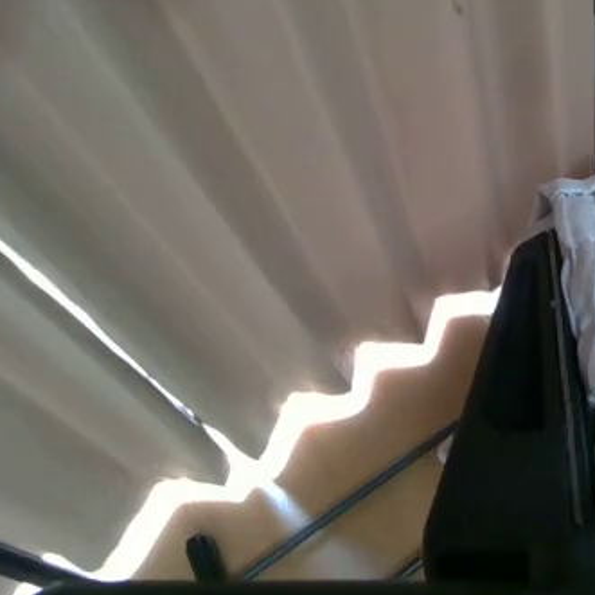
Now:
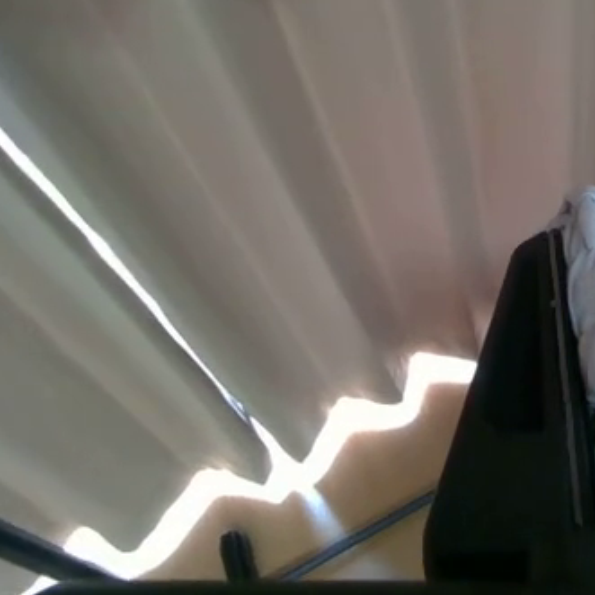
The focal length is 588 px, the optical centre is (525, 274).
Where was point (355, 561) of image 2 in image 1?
[323, 547]
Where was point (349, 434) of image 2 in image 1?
[303, 427]
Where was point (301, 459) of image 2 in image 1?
[257, 456]
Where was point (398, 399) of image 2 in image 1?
[347, 389]
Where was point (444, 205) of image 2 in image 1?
[366, 197]
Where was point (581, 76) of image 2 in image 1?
[481, 61]
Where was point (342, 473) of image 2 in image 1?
[300, 465]
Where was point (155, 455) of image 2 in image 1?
[109, 474]
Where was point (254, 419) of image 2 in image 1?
[207, 425]
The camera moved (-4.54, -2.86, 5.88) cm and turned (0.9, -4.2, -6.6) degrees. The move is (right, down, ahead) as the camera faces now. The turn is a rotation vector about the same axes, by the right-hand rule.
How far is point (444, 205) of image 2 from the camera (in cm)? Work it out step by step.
In image 1: (366, 197)
Lens distortion: small
With the camera's turn undone = (366, 197) rotated by (-0.9, 4.2, 6.6) degrees = (421, 193)
Parallax in x = 421 - 444 = -23 px
Pixels from centre = 421 - 525 = -104 px
Depth = (focal length * move right - pixels from centre * move ahead) / parallax = (588 * (-4.54) - (-104) * 5.88) / (-23) = (-2669.52 - (-611.52)) / (-23) = -2058 / (-23) = 89.5 cm
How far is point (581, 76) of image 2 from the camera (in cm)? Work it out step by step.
In image 1: (481, 61)
Lens distortion: small
With the camera's turn undone = (481, 61) rotated by (-0.9, 4.2, 6.6) degrees = (548, 70)
Parallax in x = 548 - 581 = -33 px
Pixels from centre = 548 - 525 = 23 px
Depth = (focal length * move right - pixels from centre * move ahead) / parallax = (588 * (-4.54) - 23 * 5.88) / (-33) = (-2669.52 - 135.24) / (-33) = -2804.76 / (-33) = 85.0 cm
